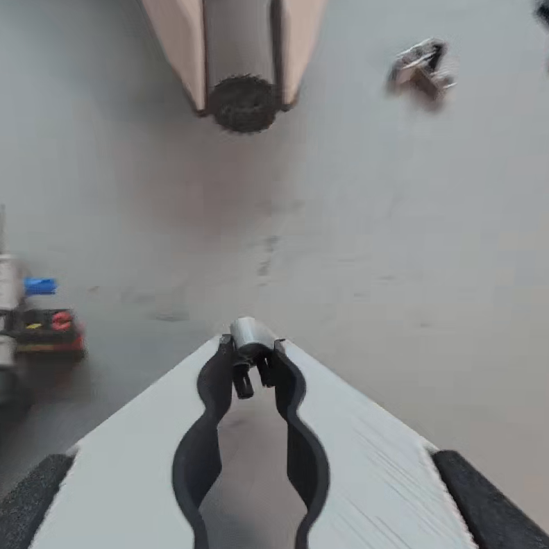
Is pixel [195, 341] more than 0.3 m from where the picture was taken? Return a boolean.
false
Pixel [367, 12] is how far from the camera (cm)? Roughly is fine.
27 cm, roughly.
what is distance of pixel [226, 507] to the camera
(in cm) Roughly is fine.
That's 15 cm.
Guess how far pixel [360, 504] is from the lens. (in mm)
About 80 mm.
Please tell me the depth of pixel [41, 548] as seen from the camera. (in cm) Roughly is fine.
I'd estimate 7 cm.
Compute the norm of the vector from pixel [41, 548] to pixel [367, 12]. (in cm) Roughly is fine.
roughly 25 cm
